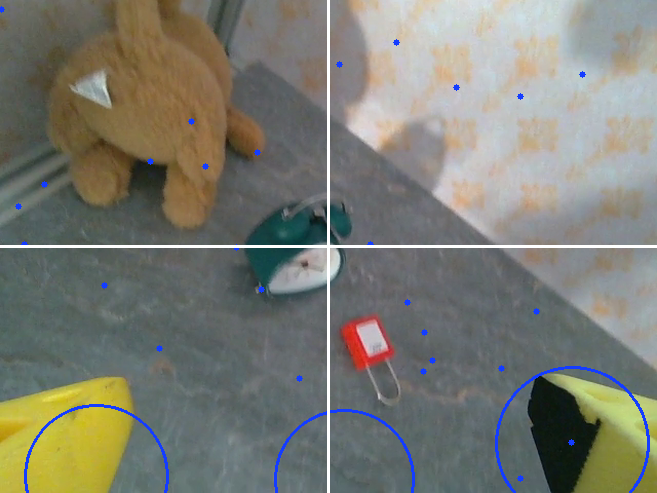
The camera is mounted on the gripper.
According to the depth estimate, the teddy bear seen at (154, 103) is 11.5 in from the camera.
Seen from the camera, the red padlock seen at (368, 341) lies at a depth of 15.7 in.
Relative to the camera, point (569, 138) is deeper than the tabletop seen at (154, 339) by 6.6 in.
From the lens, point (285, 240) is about 13.4 in away.
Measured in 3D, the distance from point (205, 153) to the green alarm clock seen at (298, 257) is 4.8 in.
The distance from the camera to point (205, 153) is 13.0 in.
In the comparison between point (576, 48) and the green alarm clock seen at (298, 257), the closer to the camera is the green alarm clock seen at (298, 257).
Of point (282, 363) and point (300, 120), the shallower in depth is point (282, 363).
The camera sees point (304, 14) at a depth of 20.9 in.
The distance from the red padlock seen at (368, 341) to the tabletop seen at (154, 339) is 7.7 in.
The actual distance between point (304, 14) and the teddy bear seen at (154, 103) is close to 12.9 in.
